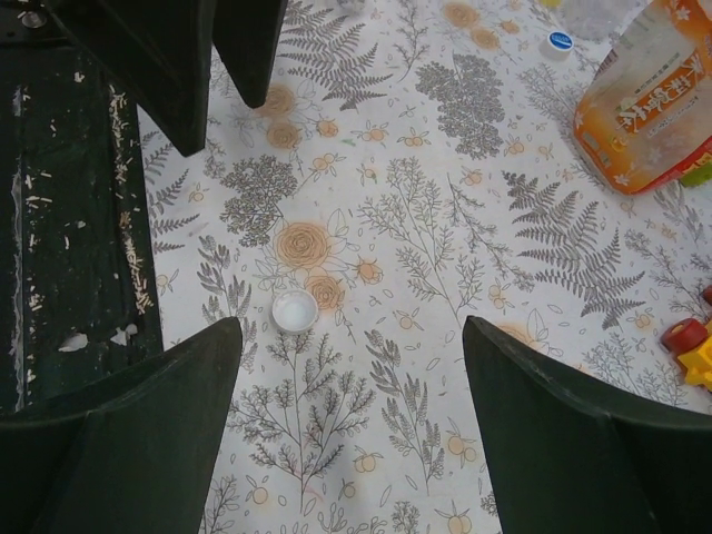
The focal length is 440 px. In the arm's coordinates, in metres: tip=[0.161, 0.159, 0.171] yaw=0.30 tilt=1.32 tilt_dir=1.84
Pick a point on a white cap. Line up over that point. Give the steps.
White cap: at (557, 45)
Going straight down, the gripper lands at: (323, 402)
Error right in the image ≈ 0.226 m
Error up in the image ≈ 0.357 m
Image right, in the arm's axes = (cos(yaw), sin(yaw)) = (cos(0.30), sin(0.30)) = (0.955, 0.296)
Image up, in the arm's axes = (-sin(yaw), cos(yaw)) = (-0.296, 0.955)
Move = error right × image right + error up × image up = 0.226 × (0.955, 0.296) + 0.357 × (-0.296, 0.955) = (0.110, 0.408) m
New position = tip + move = (0.161, 0.159) + (0.110, 0.408) = (0.271, 0.567) m
Length of the move = √(0.110² + 0.408²) = 0.423 m
Lined up already (within 0.02 m)? 0.423 ≥ 0.02, so no
